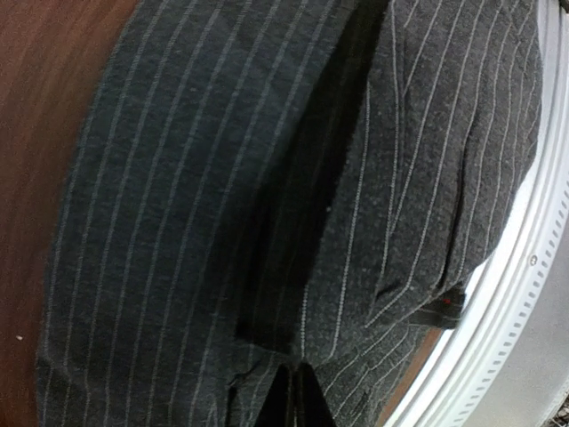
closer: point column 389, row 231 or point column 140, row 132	Point column 140, row 132
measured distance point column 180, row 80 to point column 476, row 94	15.7 cm
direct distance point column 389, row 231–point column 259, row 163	6.8 cm
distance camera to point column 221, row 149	12.3 cm
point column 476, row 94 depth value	14.0 cm
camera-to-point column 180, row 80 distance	11.1 cm
